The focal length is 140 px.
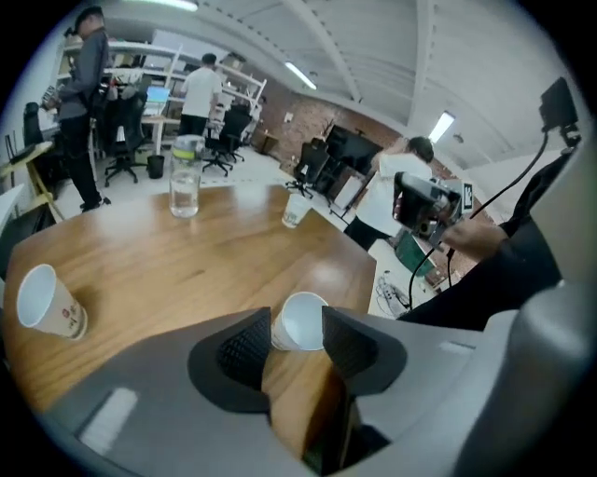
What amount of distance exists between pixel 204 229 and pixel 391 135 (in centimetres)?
433.4

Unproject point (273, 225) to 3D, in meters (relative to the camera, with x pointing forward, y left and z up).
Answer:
(0.409, 0.071, 0.036)

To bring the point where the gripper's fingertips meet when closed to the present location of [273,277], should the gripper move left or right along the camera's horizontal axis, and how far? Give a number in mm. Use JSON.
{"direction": "left", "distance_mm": 57}

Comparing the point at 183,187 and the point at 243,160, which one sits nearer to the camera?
the point at 183,187

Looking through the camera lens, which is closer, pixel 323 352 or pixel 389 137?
pixel 323 352

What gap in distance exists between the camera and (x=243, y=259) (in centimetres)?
27.7

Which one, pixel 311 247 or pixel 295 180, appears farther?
pixel 295 180

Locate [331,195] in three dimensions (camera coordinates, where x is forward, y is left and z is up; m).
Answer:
(3.738, -0.934, 1.187)

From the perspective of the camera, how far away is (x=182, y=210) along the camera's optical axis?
0.837 feet

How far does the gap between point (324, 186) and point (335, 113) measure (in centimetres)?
230.0

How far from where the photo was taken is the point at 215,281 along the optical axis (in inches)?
8.47

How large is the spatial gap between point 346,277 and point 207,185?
203.5cm

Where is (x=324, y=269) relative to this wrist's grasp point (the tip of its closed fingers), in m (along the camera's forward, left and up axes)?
(0.260, -0.063, -0.032)

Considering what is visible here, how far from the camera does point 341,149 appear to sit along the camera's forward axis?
9.188ft

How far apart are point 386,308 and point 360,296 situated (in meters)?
1.582

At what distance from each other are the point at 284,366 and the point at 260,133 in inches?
226.53

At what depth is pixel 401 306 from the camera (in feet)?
4.771

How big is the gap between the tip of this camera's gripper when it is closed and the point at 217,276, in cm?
18.8

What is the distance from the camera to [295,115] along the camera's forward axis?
3.669 meters

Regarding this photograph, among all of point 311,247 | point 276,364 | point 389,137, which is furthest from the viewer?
point 389,137

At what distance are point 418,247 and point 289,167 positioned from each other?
3.756 metres

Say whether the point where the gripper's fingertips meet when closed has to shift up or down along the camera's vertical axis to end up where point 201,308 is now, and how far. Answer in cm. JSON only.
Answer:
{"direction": "down", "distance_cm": 5.3}

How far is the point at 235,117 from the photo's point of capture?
5.758 ft

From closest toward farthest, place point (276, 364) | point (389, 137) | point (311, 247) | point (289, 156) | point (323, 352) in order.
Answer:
point (276, 364) < point (323, 352) < point (311, 247) < point (389, 137) < point (289, 156)

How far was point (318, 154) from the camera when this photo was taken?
2.179 meters

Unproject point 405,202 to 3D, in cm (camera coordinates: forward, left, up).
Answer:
(23.1, -20.9, 6.9)

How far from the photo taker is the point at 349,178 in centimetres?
323.0
